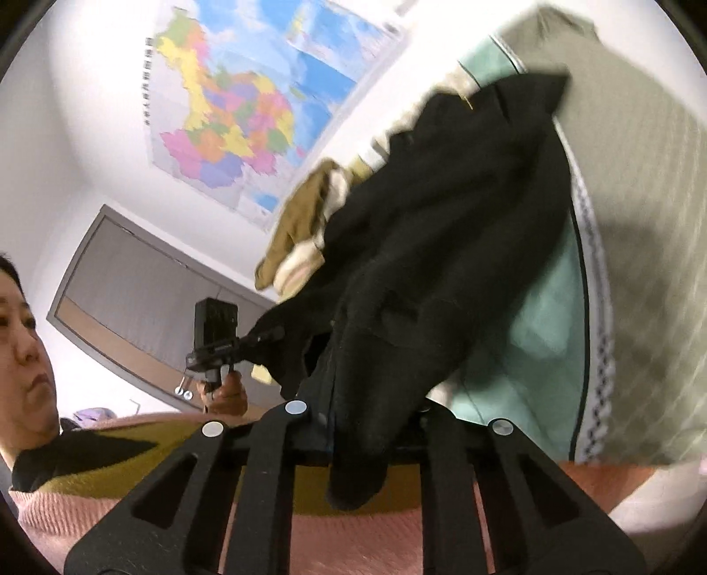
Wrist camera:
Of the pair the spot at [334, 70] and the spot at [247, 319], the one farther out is the spot at [247, 319].
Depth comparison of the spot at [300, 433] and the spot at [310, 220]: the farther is the spot at [310, 220].
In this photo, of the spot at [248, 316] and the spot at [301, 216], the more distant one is the spot at [248, 316].
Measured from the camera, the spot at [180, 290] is 61 inches away.
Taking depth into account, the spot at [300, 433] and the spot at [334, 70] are 24 inches apart.
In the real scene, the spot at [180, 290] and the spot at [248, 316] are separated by 20 inches, point to point.
